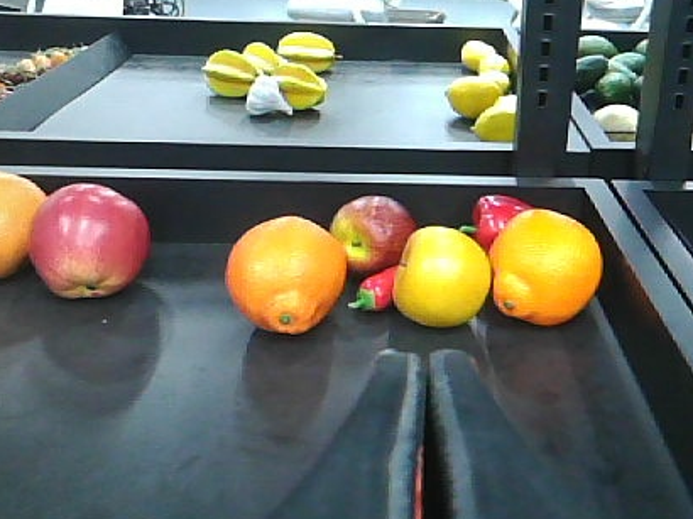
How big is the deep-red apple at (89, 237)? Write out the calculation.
Physical size ~ 9.5 cm
Endpoints: (89, 183), (89, 296)
Size in pixels = 296 - 183 = 113 px
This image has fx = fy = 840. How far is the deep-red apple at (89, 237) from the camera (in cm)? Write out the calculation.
Depth = focal length * physical size / size in pixels = 840 * 9.5 / 113 = 70.6 cm
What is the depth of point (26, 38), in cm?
155.8
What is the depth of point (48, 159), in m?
0.896
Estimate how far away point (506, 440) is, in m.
0.092
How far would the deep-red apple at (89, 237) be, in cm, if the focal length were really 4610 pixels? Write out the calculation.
Depth = focal length * physical size / size in pixels = 4610 * 9.5 / 113 = 387.6 cm
